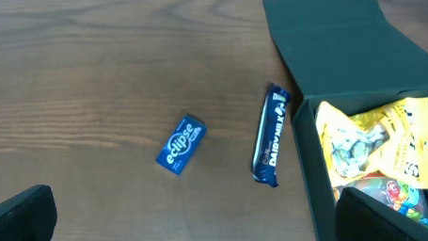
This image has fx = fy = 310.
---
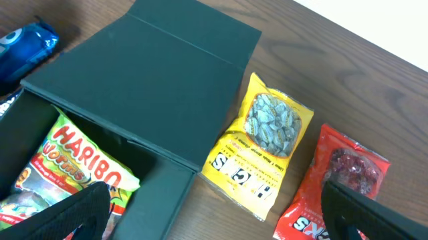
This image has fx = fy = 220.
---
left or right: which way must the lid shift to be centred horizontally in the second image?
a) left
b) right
b)
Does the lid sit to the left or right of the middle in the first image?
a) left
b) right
b)
